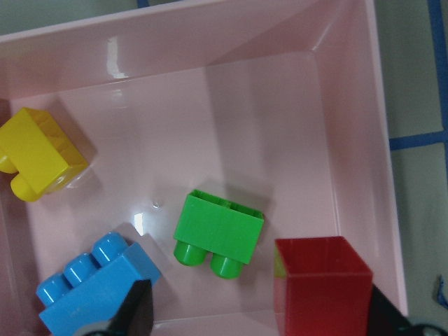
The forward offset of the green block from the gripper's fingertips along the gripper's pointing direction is 96 mm.
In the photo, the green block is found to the left of the gripper.
